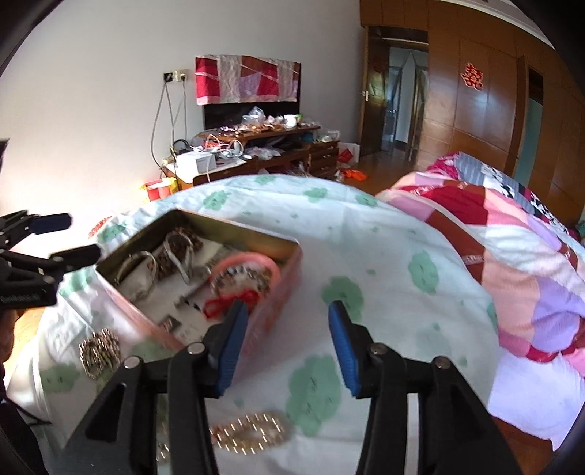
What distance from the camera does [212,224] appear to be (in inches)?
10.73

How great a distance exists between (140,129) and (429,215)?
1.53 m

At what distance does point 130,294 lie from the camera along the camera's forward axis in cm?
21.3

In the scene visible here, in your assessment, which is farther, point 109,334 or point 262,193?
point 262,193

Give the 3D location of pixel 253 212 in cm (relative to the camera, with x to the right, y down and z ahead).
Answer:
(-5.4, -6.1, 36.3)

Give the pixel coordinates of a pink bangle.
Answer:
[252,258]

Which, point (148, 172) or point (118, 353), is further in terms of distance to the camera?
point (148, 172)

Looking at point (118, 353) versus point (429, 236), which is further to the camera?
point (429, 236)

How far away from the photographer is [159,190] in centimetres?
115.4

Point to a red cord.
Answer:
[227, 305]

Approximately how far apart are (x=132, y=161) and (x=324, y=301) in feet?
4.86

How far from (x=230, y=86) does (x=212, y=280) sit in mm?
1466

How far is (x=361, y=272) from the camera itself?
25.3 cm

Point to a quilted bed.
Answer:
(512, 234)

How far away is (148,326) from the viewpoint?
0.16 meters

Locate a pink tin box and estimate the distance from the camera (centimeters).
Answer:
[271,267], 24.6 centimeters

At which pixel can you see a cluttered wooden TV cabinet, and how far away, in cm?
[256,154], 131.5 cm

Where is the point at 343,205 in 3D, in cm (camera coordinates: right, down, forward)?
(9.8, -7.4, 37.0)

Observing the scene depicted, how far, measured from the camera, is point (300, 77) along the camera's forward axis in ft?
4.89

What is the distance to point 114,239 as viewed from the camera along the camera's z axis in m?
0.28

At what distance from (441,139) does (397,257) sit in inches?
109.89

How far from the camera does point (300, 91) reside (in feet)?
5.17
